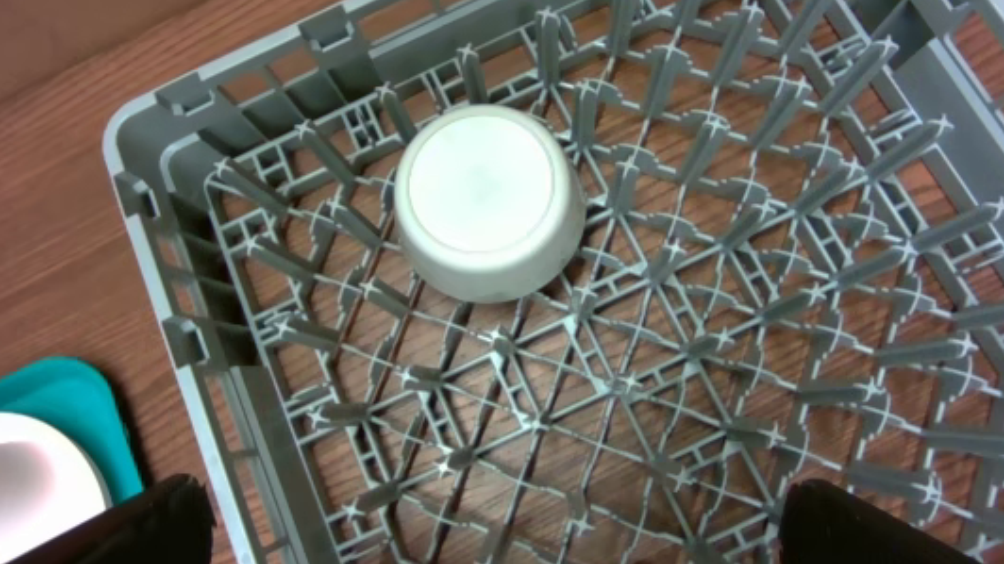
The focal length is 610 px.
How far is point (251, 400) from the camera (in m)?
0.367
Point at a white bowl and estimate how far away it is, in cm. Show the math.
Pixel: (489, 197)
Edge pixels: (489, 106), (489, 300)
Size in pixels = 300 - 106 = 194 px
Actual size: about 11.0 cm
Depth = focal length * actual size / size in pixels = 610 * 11.0 / 194 = 34.6 cm
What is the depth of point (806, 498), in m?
0.089
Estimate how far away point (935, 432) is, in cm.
35.4
